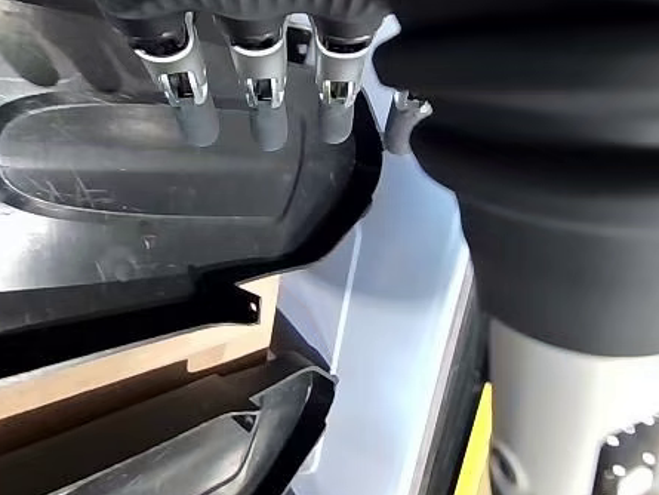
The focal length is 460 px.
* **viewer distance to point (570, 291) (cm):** 5.7
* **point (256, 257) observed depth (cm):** 32.7
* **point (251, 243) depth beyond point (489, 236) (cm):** 25.9
